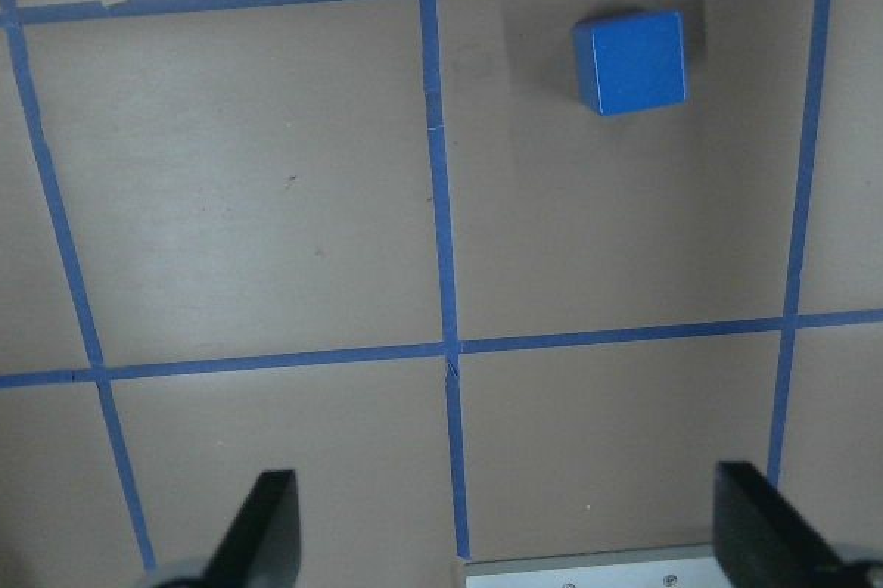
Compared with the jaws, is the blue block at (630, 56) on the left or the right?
right
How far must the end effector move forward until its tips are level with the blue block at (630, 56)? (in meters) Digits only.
0.223
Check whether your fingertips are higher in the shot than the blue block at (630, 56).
no
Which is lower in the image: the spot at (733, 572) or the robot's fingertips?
the spot at (733, 572)
